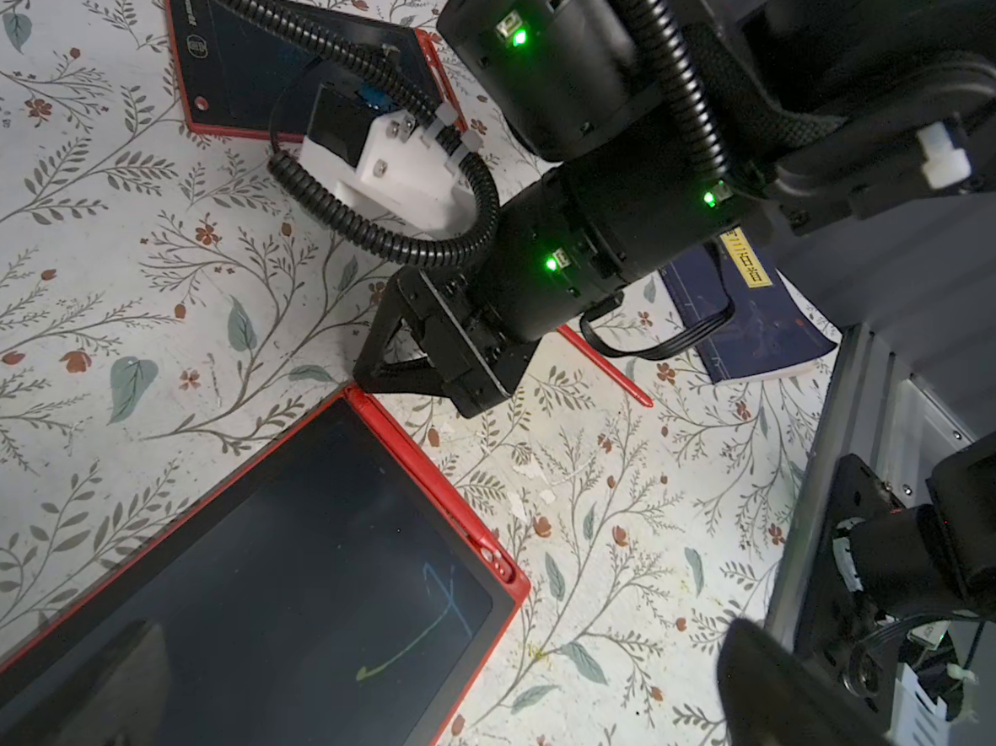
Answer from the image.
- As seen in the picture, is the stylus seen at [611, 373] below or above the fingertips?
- above
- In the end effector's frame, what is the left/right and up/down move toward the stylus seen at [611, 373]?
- right 127 millimeters, down 130 millimeters
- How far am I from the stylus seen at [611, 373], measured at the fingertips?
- 345 millimeters
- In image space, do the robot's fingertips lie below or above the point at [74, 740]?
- above
